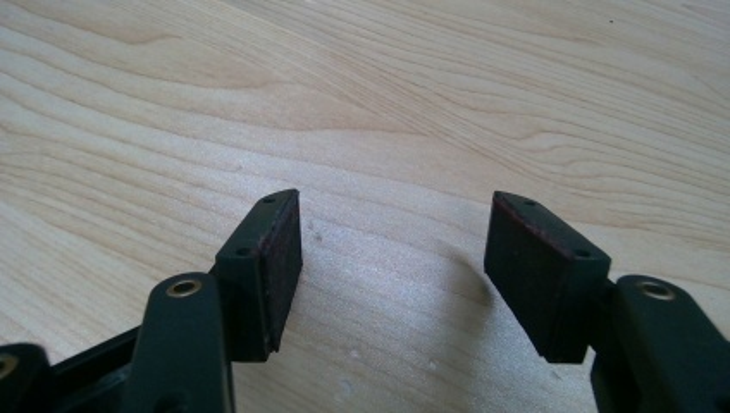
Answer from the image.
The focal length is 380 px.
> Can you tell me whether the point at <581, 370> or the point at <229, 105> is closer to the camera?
the point at <581, 370>
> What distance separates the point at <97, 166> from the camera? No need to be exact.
approximately 12 cm
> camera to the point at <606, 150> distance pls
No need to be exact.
approximately 14 cm
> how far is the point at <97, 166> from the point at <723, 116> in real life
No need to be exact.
approximately 24 cm
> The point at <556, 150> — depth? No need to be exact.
approximately 14 cm
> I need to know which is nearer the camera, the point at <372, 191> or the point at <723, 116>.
the point at <372, 191>
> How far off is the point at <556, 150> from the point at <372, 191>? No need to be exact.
approximately 7 cm
